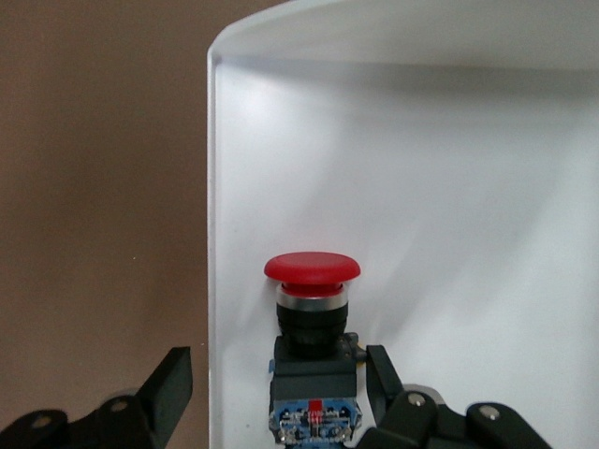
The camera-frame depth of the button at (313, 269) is 0.143 m.
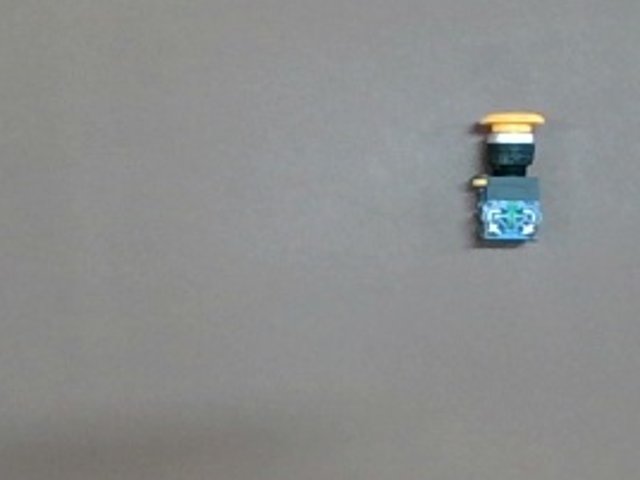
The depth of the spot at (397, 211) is 0.598 m.
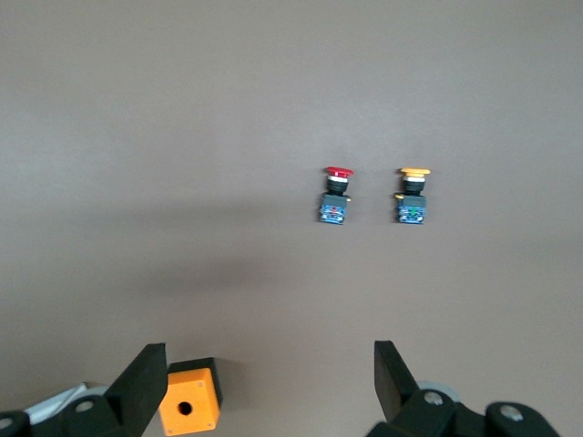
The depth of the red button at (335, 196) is 0.486 m.
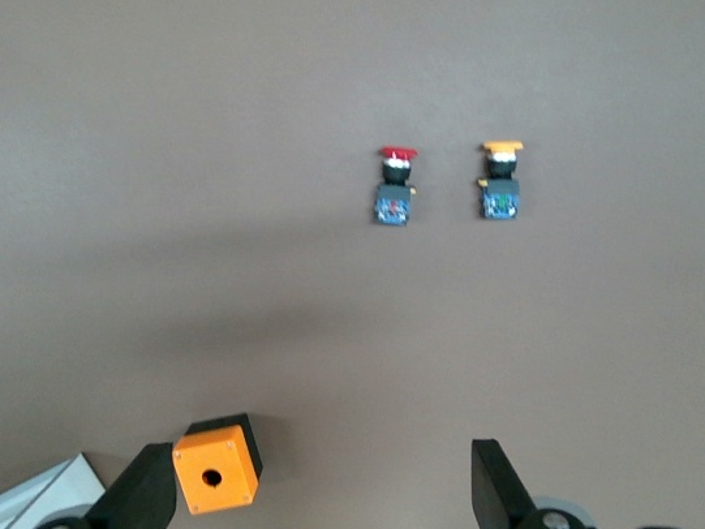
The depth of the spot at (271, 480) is 0.610 m.
